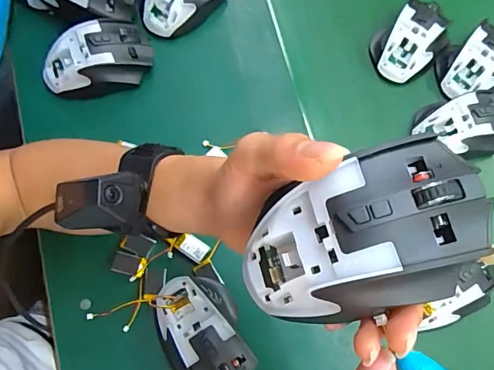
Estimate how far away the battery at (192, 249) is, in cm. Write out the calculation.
Edge pixels: (178, 237), (205, 256)
Actual size: about 3.3 cm
Apparent size = sqrt((205 - 178)^2 + (256 - 237)^2) = 33 px
Focal length: about 420 px
Depth = focal length * actual size / apparent size = 420 * 3.3 / 33 = 42.0 cm
